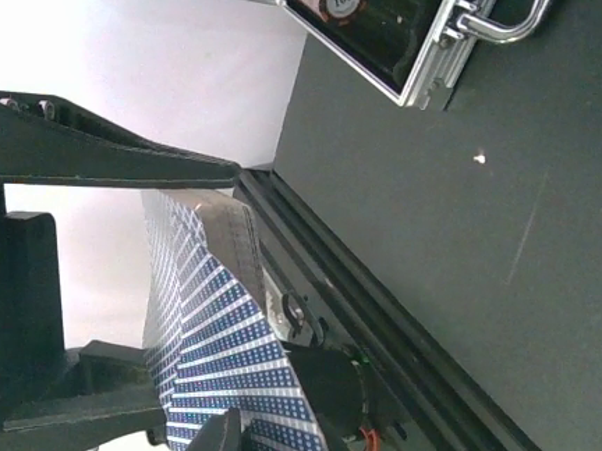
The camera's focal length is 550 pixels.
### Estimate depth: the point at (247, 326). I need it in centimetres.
9.5 cm from the camera.

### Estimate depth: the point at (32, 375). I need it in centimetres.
17.5 cm from the camera.

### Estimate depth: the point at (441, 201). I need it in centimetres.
34.6 cm from the camera.

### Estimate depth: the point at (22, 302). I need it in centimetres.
17.2 cm from the camera.

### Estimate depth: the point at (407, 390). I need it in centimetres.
35.9 cm from the camera.

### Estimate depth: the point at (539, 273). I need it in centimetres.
28.2 cm from the camera.

